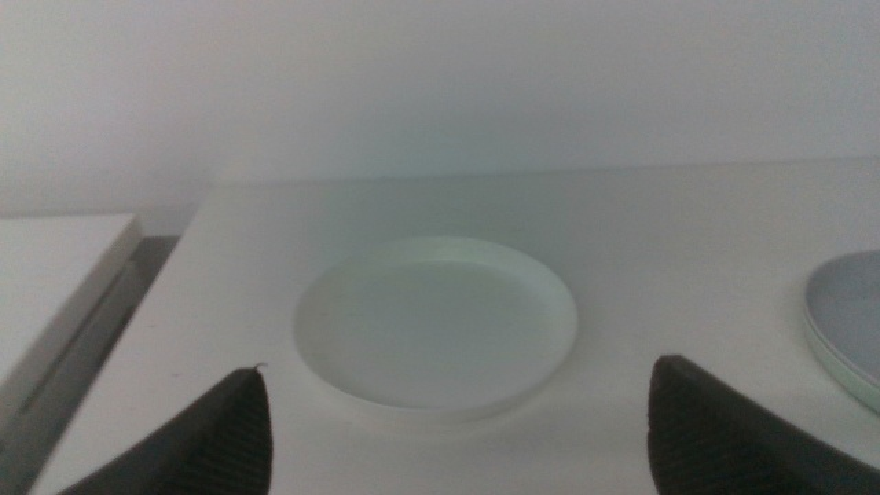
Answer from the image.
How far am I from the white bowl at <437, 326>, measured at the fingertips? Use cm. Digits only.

31.0

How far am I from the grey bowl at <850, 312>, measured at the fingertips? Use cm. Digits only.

41.0

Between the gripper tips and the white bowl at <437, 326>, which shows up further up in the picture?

the white bowl at <437, 326>

